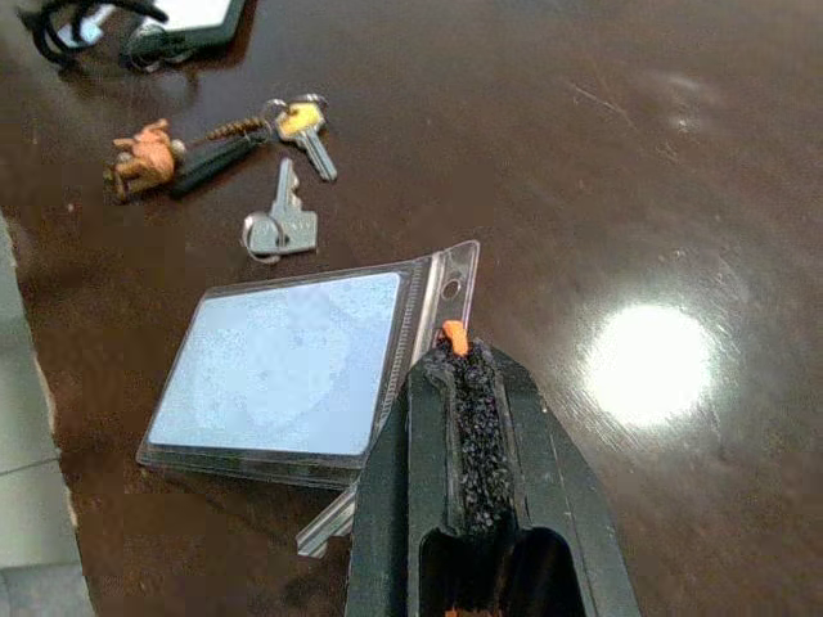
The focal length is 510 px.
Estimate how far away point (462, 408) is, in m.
0.084
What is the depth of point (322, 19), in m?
0.280
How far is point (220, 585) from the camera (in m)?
0.142
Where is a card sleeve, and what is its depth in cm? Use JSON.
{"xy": [302, 368], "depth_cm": 13.9}
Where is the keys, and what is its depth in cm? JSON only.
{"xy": [286, 180], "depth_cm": 22.7}
